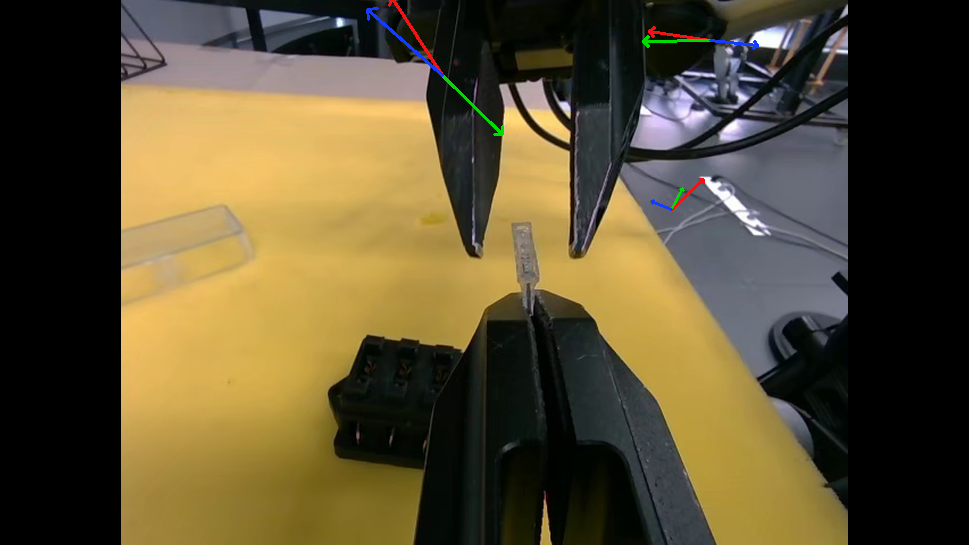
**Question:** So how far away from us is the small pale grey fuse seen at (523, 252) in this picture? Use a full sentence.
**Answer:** The small pale grey fuse seen at (523, 252) has a depth from the camera of 94 millimeters.

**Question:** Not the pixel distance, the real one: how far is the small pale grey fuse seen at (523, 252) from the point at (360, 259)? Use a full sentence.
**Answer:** distance from the small pale grey fuse seen at (523, 252) to the point at (360, 259) is roughly 192 millimeters

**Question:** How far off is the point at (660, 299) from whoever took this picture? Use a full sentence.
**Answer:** The camera sees the point at (660, 299) at a depth of 265 millimeters.

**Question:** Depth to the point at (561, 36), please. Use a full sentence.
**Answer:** The depth of the point at (561, 36) is 122 millimeters.

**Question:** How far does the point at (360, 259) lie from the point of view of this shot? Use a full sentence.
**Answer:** The depth of the point at (360, 259) is 268 millimeters.

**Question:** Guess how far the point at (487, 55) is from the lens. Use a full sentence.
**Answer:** As far as I can tell, the point at (487, 55) is 120 millimeters from the camera.

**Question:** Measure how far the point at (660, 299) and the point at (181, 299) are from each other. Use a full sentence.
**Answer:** Measured in 3D, the distance from the point at (660, 299) to the point at (181, 299) is 264 millimeters.

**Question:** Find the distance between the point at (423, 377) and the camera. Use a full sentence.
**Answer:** The point at (423, 377) appears at a camera distance of 175 millimeters.

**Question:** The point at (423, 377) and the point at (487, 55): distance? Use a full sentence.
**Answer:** The distance separating the point at (423, 377) and the point at (487, 55) is roughly 117 millimeters.

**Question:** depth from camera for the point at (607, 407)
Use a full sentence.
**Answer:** The distance from the camera to the point at (607, 407) comes out to 62 millimeters.

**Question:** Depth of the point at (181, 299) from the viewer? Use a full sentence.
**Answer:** Seen from the camera, the point at (181, 299) lies at a depth of 230 millimeters.

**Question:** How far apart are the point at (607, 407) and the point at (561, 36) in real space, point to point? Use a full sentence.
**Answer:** The direct distance between the point at (607, 407) and the point at (561, 36) works out to 102 millimeters.

